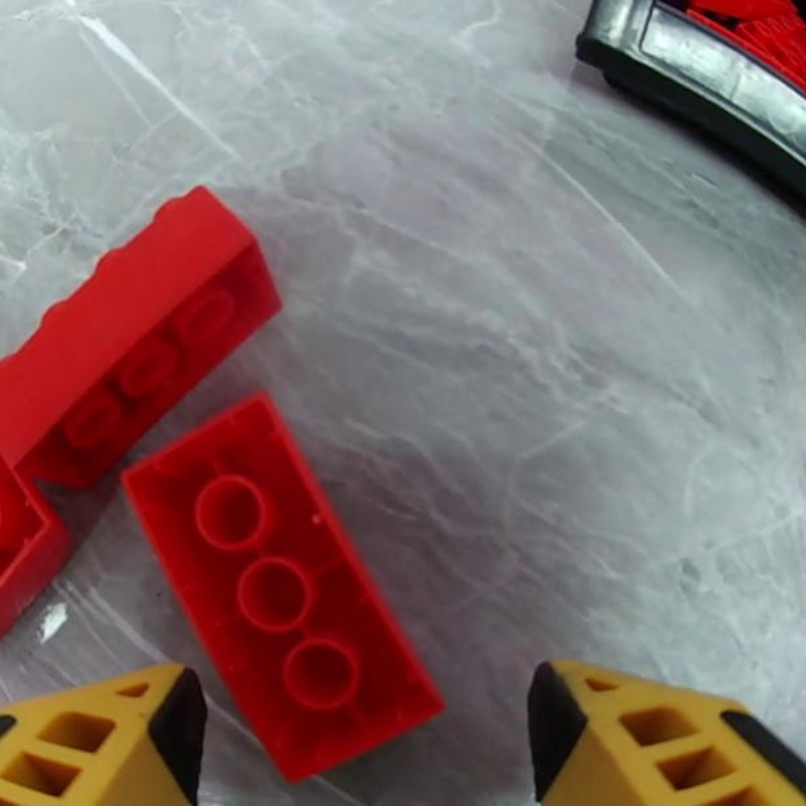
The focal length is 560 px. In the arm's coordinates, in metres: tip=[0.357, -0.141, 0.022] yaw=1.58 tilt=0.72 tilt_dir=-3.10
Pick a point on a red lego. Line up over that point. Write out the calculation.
Red lego: at (316, 662)
Where the gripper would land: (381, 689)
Error right in the picture ≈ -0.011 m
Error up in the picture ≈ 0.006 m
Picture right, in the arm's axes = (cos(yaw), sin(yaw)) = (cos(1.58), sin(1.58)) = (-0.009, 1.000)
Picture up, in the arm's axes = (-sin(yaw), cos(yaw)) = (-1.000, -0.009)
Move = error right * picture right + error up * picture up = -0.011 * (-0.009, 1.000) + 0.006 * (-1.000, -0.009) = (-0.006, -0.011) m
New position = tip + move = (0.357, -0.141) + (-0.006, -0.011) = (0.351, -0.152) m
Distance to move = sqrt((-0.006)^2 + (-0.011)^2) = 0.013 m
Lined up before moving (within 0.02 m)? 0.013 < 0.02, so yes
